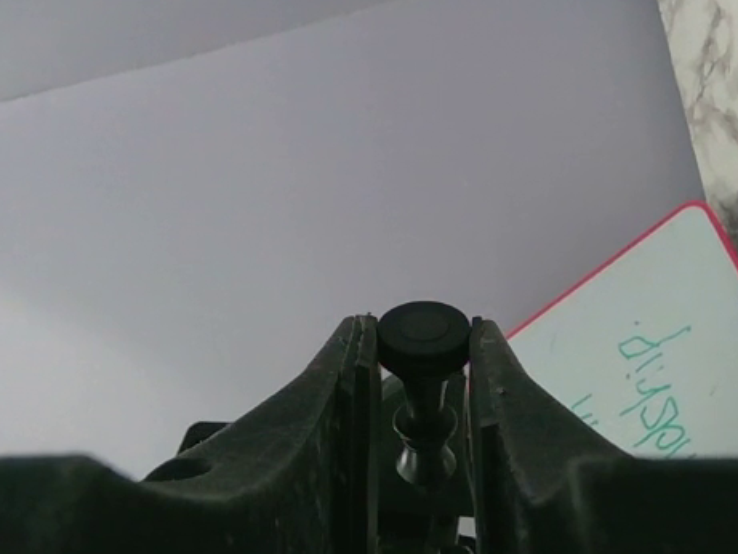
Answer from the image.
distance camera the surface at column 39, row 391 0.932 meters.
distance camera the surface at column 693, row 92 0.672 meters.
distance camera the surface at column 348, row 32 0.865 meters.
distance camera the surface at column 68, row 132 0.939 meters.
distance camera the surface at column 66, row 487 0.035 meters.
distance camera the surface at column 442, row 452 0.150 meters.
